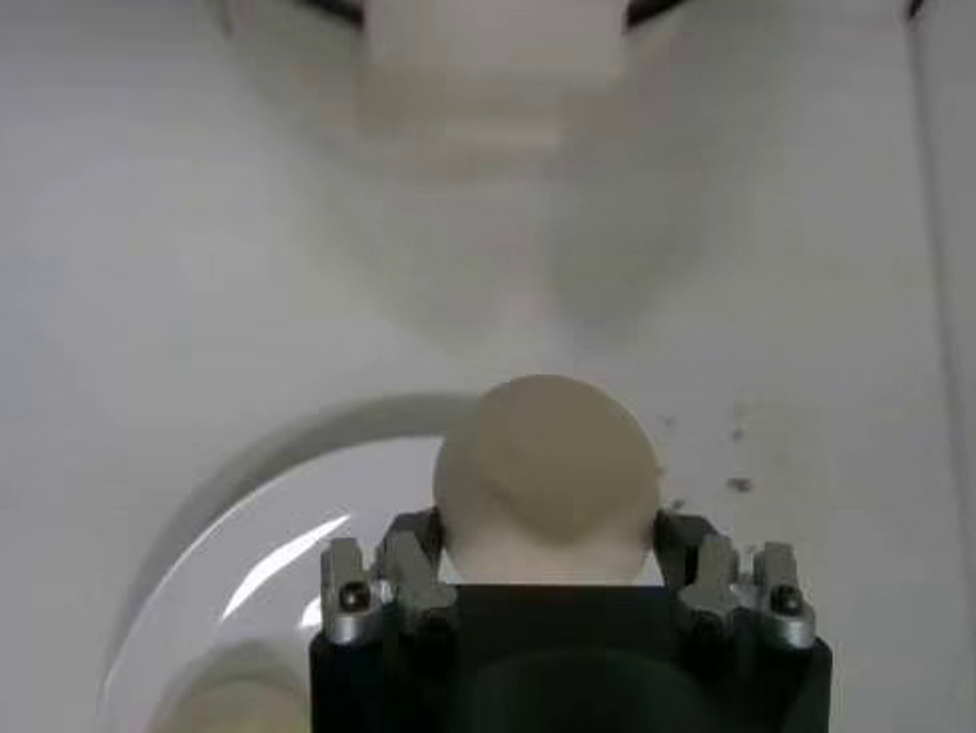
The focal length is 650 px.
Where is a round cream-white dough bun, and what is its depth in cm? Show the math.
Location: (546, 475)
Edges: (435, 479), (658, 479)
Apparent size = 658 - 435 = 223 px
Physical size ~ 7.8 cm
Distance from the camera = focal length * physical size / apparent size = 650 * 7.8 / 223 = 22.7 cm
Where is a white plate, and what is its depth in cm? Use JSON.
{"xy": [228, 616], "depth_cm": 33.8}
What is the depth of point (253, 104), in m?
0.382
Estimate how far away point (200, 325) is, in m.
0.364
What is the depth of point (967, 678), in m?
0.408
